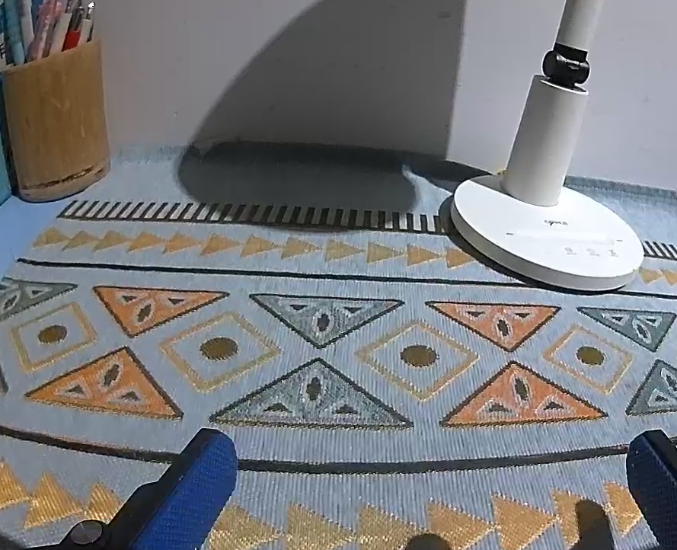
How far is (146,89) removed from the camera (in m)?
0.382

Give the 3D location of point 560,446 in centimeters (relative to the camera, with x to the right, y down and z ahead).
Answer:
(9.7, 7.7, 18.1)

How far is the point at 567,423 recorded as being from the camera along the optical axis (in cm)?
19.2

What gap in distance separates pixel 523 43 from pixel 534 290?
0.744 feet

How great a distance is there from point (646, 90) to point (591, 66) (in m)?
0.067

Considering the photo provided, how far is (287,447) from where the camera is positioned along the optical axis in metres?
0.181

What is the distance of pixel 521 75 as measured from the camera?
1.197 feet

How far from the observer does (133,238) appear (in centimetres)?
30.2

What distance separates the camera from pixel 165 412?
0.623ft

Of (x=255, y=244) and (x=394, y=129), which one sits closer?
(x=255, y=244)

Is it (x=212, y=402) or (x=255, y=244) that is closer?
(x=212, y=402)

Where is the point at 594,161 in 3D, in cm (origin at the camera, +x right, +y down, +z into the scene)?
(24.9, -11.7, 40.4)

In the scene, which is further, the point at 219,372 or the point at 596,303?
the point at 596,303

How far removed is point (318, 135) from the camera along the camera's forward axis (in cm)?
40.8

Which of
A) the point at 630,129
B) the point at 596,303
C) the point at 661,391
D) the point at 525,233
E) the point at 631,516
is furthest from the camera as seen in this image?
the point at 630,129

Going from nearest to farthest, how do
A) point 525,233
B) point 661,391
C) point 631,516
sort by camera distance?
point 631,516 < point 661,391 < point 525,233

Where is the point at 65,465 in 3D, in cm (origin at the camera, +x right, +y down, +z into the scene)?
(-11.9, 7.5, 16.1)

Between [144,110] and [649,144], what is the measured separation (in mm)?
496

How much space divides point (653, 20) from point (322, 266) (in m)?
0.375

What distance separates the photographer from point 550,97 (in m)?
0.301

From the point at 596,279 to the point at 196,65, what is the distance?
1.197 ft

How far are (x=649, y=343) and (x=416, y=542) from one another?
0.652 feet

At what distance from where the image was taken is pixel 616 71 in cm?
35.0
